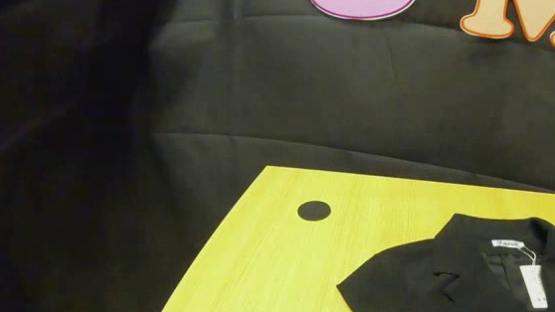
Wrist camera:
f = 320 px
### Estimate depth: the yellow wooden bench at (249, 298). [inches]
12.7 in or so.

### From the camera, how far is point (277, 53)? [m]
It's about 0.712 m away.

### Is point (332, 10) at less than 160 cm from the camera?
yes

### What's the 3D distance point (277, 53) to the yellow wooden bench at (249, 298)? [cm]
Roughly 59.1 cm.

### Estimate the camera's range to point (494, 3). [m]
It's 0.441 m away.

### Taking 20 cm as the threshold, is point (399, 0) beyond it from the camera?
yes

